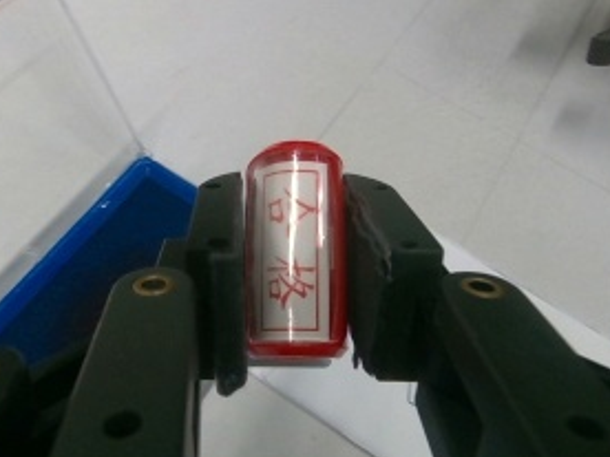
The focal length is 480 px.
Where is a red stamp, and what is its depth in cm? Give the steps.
Location: (295, 263)
Edges: (295, 142), (295, 363)
Size in the image = 363 - 142 = 221 px
Real size: about 4.8 cm
Distance from the camera = focal length * real size / size in the image = 480 * 4.8 / 221 = 10.4 cm
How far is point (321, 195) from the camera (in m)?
0.103
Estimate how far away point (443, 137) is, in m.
0.269
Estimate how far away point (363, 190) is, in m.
0.105
